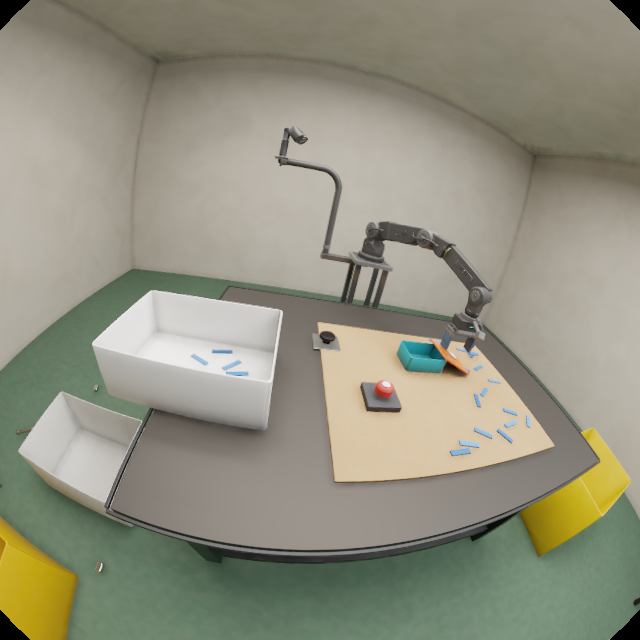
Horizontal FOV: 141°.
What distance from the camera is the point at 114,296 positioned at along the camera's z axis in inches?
83.78

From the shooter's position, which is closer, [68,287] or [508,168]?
[68,287]

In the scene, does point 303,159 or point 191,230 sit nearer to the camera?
point 303,159

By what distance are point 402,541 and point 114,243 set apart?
3.482 meters

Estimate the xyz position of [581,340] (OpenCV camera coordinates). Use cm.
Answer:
(280.1, 22.0, 177.2)

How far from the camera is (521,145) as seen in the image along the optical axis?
225.7 centimetres

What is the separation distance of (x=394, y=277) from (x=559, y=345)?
2.259 metres

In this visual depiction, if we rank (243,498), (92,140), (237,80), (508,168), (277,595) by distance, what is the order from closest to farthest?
(243,498) < (277,595) < (92,140) < (237,80) < (508,168)

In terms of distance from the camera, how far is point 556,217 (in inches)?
83.52

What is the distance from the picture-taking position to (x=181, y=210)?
257.6 cm

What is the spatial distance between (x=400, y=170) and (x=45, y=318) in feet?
12.816

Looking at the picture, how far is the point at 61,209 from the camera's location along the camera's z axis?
1316 mm

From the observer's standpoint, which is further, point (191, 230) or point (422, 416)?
point (191, 230)

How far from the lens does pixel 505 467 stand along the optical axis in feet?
1.506

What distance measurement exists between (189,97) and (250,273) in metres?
2.351

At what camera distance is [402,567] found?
70.2 cm

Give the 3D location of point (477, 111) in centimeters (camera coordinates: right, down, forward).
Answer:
(189.0, -250.3, 199.5)

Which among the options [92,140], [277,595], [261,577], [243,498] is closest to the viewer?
[243,498]

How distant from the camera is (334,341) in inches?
32.78

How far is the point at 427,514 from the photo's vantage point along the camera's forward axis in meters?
0.360

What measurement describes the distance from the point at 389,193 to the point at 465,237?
3.930 ft

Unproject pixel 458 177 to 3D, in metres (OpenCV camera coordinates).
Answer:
(1.701, -1.750, 2.548)

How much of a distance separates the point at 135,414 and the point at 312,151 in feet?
9.266
